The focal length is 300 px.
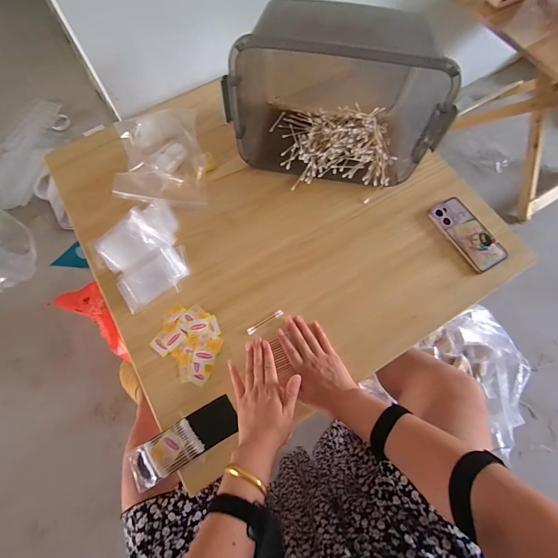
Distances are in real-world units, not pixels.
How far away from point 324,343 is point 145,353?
323mm

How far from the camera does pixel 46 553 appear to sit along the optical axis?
1.02 m

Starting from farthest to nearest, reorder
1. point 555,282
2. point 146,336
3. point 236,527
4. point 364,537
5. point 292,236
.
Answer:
point 555,282 > point 292,236 > point 146,336 > point 364,537 > point 236,527

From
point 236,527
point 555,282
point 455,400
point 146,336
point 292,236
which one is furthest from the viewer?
point 555,282

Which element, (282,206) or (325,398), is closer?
(325,398)

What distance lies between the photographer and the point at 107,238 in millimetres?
585

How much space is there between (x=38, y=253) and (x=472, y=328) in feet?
5.30

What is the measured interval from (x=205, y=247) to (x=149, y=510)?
0.46 m

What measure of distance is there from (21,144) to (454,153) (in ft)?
6.69

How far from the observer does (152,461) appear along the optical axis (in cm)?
47.5

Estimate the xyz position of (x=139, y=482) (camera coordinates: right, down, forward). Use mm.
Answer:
(-222, 323, 474)

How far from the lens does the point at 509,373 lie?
3.232ft

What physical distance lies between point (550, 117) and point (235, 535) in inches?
75.18

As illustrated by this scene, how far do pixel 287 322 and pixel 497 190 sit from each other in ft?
4.18

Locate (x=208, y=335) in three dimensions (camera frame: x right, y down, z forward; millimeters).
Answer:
(-130, 103, 552)

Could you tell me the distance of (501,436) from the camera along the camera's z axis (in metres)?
0.79

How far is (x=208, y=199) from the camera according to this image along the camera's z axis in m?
0.65

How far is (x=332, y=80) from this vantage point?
2.607ft

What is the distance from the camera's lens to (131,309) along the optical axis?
0.56m

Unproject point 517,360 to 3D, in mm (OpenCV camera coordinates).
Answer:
(719, 245, 919)

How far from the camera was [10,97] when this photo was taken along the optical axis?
5.884ft

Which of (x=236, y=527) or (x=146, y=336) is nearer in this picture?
(x=236, y=527)
